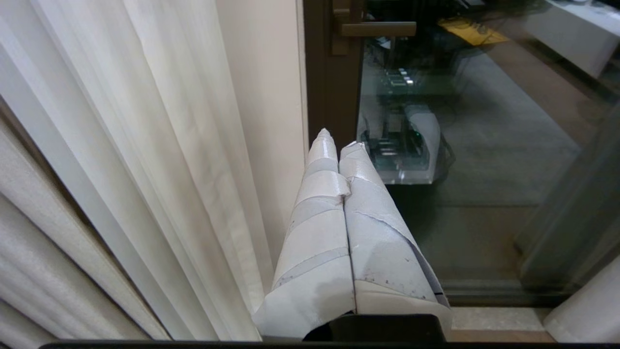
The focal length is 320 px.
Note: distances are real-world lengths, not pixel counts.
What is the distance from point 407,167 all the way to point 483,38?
1.085ft

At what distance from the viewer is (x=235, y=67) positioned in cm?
49.0

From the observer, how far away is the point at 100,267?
22.38 inches

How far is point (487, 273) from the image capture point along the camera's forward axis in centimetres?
114.0

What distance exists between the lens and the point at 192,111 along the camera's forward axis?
0.418 m

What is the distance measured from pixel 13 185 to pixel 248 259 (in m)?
0.374

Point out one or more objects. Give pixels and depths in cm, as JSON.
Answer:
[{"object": "door handle", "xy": [378, 29], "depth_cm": 47.3}]

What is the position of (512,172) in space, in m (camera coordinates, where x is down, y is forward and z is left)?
(-0.028, 0.798, -0.515)

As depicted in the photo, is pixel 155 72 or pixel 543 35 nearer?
pixel 155 72

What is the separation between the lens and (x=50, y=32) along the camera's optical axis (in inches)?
12.75

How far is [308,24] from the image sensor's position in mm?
516

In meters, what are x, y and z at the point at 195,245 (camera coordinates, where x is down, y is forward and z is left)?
(0.108, 0.540, 0.201)

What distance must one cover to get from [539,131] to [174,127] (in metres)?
0.767

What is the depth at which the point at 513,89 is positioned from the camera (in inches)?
25.23

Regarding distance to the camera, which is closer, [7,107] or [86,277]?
[7,107]

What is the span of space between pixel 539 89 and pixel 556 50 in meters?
0.081

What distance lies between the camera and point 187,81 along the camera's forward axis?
40.1 centimetres

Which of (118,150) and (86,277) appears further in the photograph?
(86,277)
